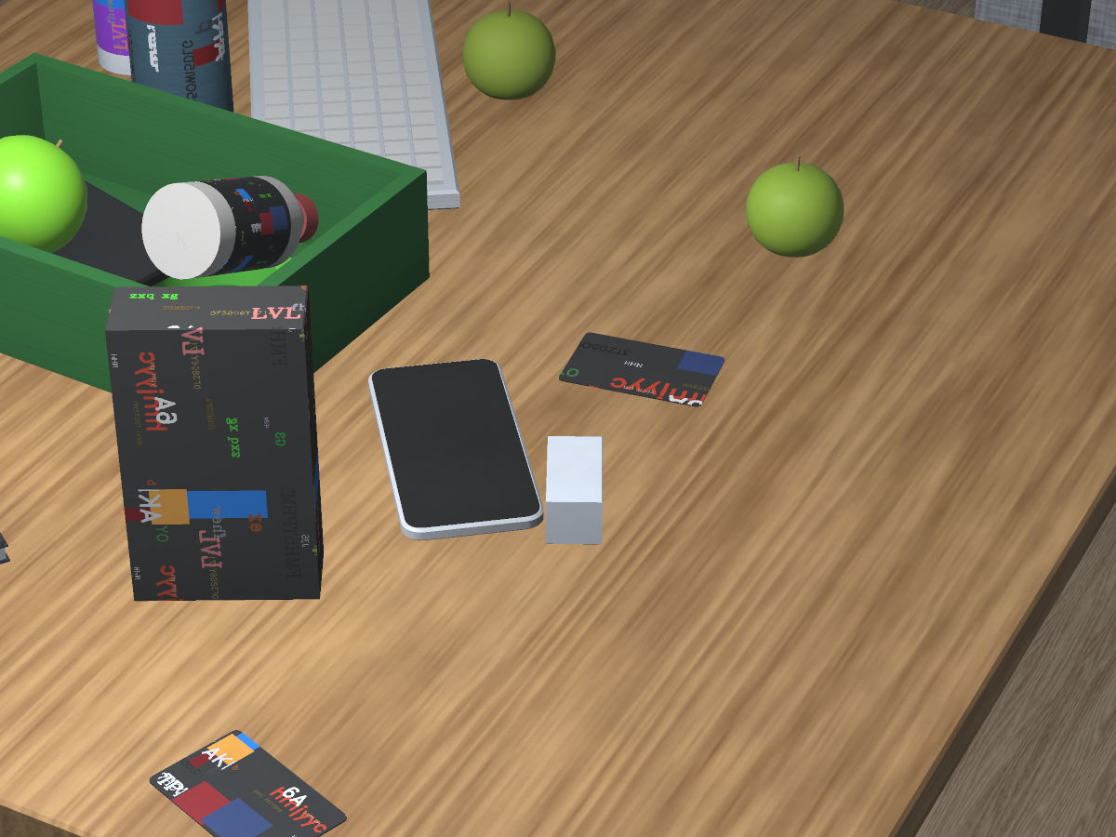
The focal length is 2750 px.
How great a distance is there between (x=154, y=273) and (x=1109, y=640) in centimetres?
137.2

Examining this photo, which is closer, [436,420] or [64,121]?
[436,420]

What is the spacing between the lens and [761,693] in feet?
4.46

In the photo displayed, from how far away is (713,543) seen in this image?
1.46 m

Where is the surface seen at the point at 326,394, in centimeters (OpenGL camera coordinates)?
(-13.2, 1.4, -157.5)

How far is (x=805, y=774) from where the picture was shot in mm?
1309

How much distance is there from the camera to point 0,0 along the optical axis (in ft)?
12.71

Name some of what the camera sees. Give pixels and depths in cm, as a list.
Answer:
- card (245, 792): 129.6 cm
- block (574, 490): 145.0 cm

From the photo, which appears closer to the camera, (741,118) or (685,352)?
(685,352)

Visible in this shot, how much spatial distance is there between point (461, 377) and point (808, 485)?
0.703 ft

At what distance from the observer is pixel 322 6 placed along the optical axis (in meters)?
1.95

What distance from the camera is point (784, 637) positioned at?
4.575 ft

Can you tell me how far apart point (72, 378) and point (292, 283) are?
149 millimetres

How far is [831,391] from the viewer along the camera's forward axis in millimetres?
1579

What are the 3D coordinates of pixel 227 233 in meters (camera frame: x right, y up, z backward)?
(-0.187, 0.105, -1.556)

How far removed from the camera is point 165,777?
130.5 cm

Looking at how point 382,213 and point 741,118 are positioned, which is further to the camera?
point 741,118

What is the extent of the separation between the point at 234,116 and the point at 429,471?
1.043 ft
